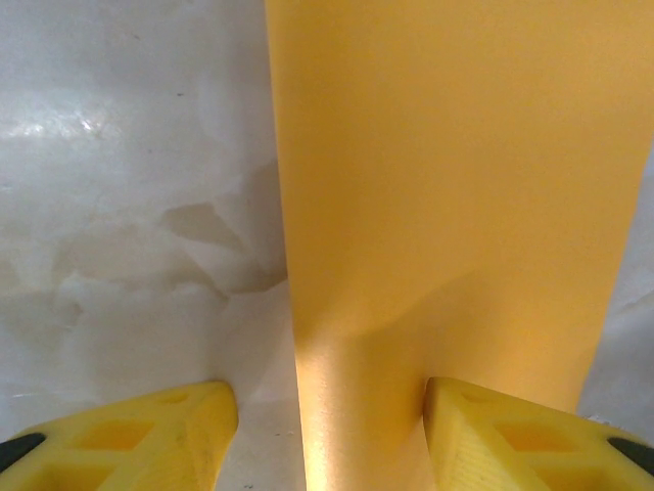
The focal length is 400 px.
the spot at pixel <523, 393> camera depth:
112 millimeters
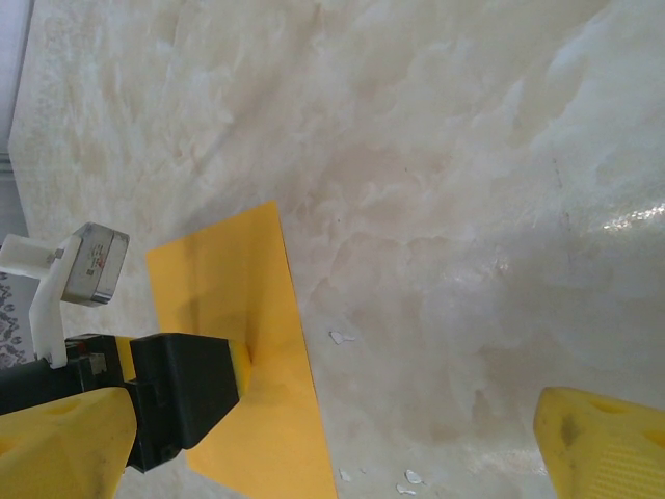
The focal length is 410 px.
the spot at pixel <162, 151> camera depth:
314 millimeters
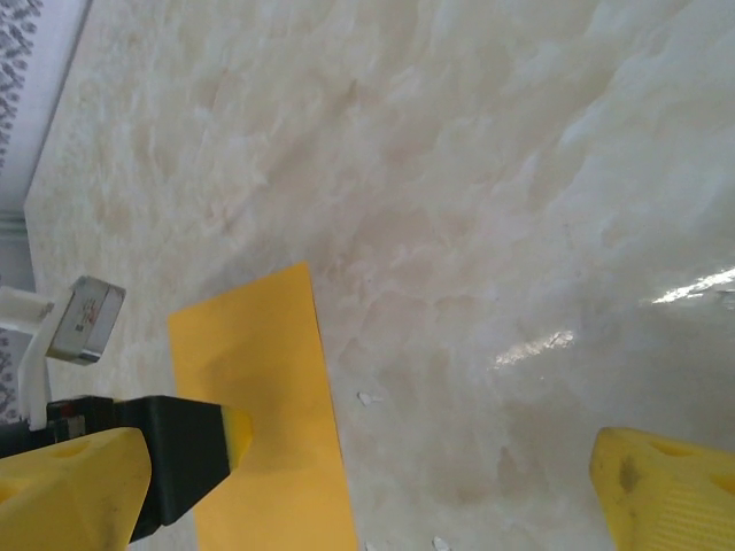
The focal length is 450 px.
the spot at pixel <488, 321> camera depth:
179 millimeters
